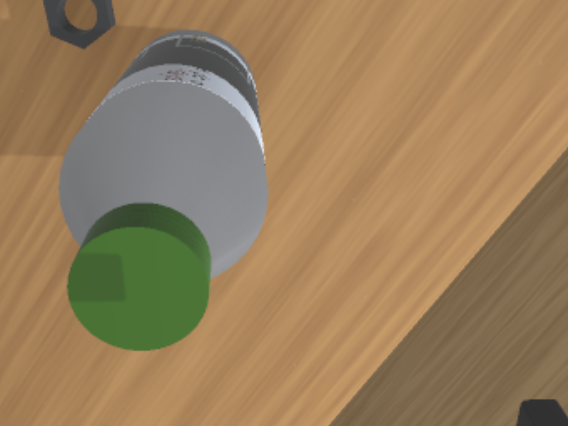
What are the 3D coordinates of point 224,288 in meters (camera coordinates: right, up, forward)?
(-0.030, -0.038, 0.346)

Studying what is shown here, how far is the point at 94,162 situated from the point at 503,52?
211 mm

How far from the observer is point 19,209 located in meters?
0.321

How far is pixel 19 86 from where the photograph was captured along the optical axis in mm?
297

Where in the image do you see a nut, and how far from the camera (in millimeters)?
(60, 20), 277 millimeters

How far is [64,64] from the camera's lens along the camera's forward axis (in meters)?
0.295

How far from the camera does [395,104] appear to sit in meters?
0.313

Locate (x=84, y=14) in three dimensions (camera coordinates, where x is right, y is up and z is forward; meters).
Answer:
(-0.087, 0.087, 0.287)

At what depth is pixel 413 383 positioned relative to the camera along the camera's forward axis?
0.959 meters

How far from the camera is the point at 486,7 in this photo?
11.72 inches

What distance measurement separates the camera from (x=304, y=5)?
292 millimetres

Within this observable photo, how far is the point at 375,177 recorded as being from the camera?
327 millimetres

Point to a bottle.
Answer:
(162, 169)
